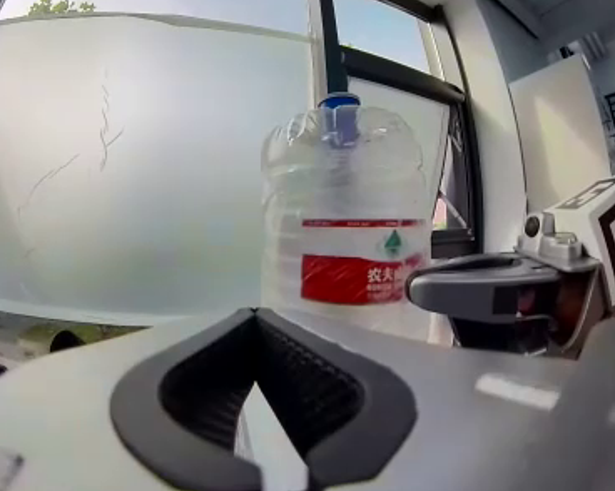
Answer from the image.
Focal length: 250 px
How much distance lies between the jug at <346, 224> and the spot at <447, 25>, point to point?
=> About 190.1 centimeters.
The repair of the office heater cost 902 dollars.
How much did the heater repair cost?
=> The heater repair cost 902 dollars.
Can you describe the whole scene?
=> A large clear bottle with a red and white label stands on a pale surface in front of a window. Dark gripper fingers reach in from the bottom of the view, and a grey and white mechanical device is on the right. Part of the window is frosted, with sky and some leaves visible above it.
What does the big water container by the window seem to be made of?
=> It seems to be made of clear plastic.
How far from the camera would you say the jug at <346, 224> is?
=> About 29.4 centimeters from the camera.
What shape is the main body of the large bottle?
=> Its main body is roughly a cylinder.
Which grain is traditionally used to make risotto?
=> Short-grain rice, such as arborio.
